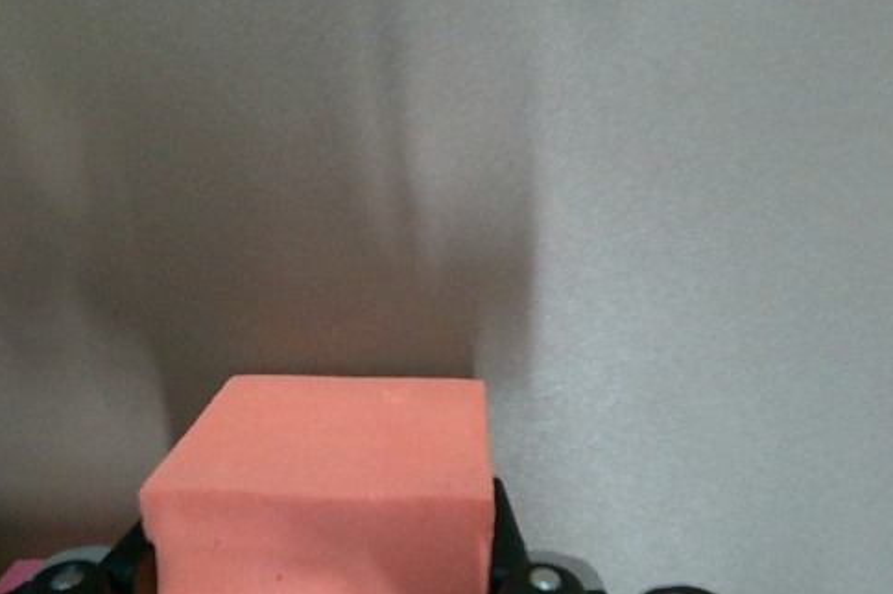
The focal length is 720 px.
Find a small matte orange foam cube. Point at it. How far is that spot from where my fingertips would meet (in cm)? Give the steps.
Where the fingertips would meet: at (337, 534), depth ≈ 16.4 cm
Small matte orange foam cube: at (321, 510), depth ≈ 11.9 cm
Ahead = object depth − fingertip depth = 11.9 − 16.4 = -4.5 cm
Right of the fingertips ≈ 0.0 cm
Down from the fingertips ≈ -2.1 cm
Total distance = √(ahead² + right² + down²) = √((-4.5)² + 0.0² + (-2.1)²) = 5.0 cm
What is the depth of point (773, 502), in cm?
18.1
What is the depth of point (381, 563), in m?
0.120
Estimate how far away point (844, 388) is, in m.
0.174
